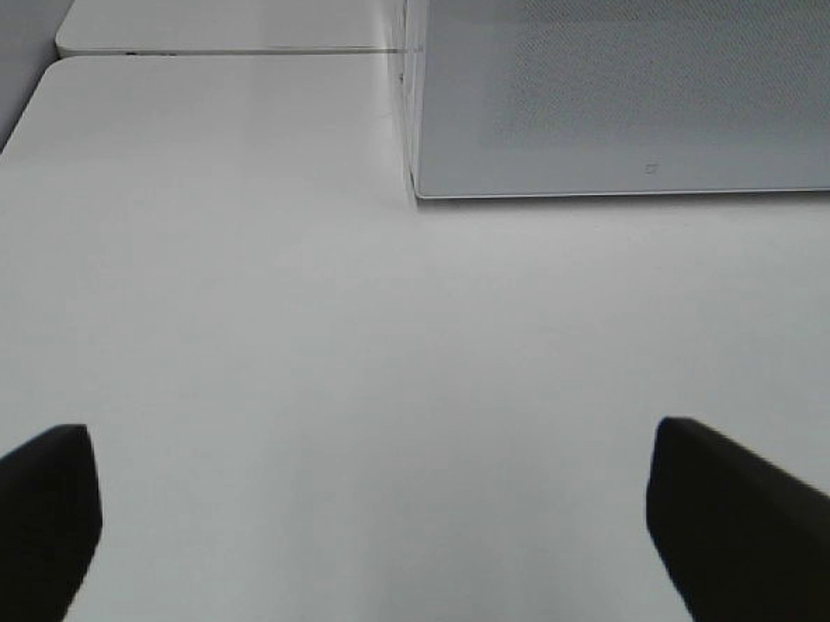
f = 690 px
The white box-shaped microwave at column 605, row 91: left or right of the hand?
Right
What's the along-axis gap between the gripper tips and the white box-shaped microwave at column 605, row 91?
14.4 inches
